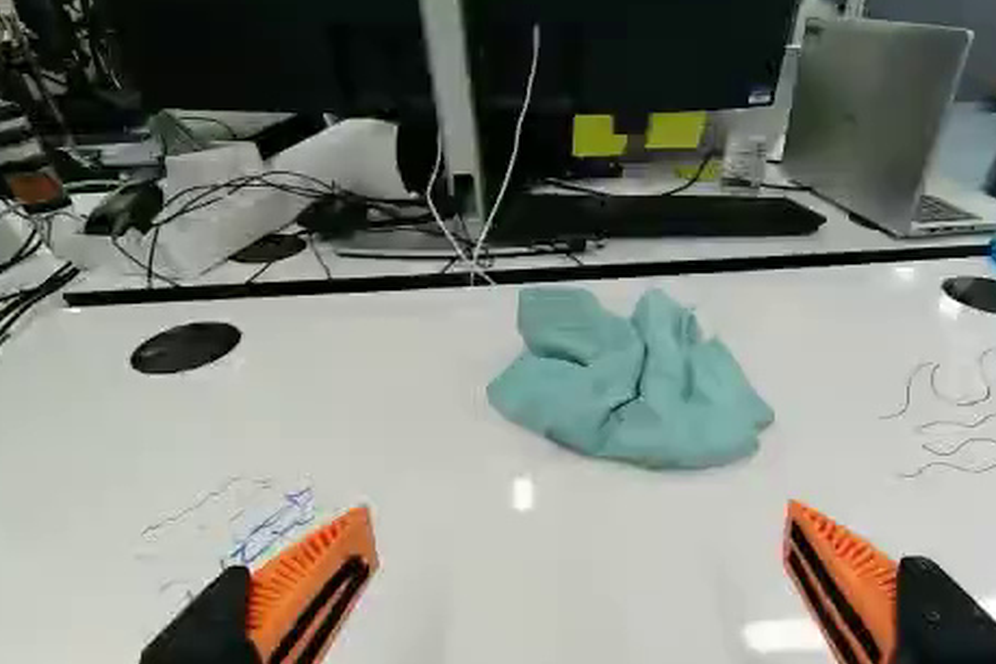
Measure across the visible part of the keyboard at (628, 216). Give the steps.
Actual size ≈ 41.7 cm
Edges: (495, 220), (809, 211)
Size in the image = √((809 - 495)² + (220 - 211)²) = 314 px
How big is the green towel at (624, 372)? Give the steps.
Actual size ≈ 20.9 cm
Edges: (523, 339), (770, 421)
Size in the image = √((770 - 523)² + (421 - 339)²) = 260 px
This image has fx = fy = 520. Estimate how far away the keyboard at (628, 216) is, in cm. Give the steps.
Depth = focal length × actual size / size in the image = 520 × 41.7 / 314 = 69.1 cm
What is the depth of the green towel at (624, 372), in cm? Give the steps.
Depth = focal length × actual size / size in the image = 520 × 20.9 / 260 = 41.8 cm
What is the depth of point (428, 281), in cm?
59.3
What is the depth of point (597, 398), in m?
0.378
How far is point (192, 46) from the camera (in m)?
0.545
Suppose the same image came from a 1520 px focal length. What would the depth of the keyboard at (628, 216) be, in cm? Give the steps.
Depth = focal length × actual size / size in the image = 1520 × 41.7 / 314 = 201.9 cm
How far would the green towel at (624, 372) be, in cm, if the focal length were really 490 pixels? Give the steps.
Depth = focal length × actual size / size in the image = 490 × 20.9 / 260 = 39.4 cm
